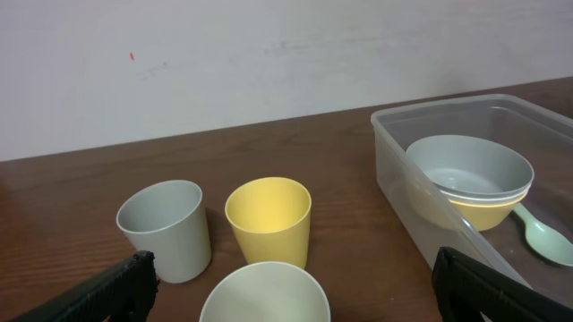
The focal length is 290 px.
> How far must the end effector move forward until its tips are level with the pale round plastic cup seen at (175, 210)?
0.183 meters
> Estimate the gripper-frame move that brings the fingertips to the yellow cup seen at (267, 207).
left: 0.022 meters, down: 0.102 meters, forward: 0.178 meters
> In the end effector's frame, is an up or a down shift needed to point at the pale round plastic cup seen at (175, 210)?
down
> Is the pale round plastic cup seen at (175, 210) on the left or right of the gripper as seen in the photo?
left
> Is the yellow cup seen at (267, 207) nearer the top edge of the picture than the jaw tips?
yes
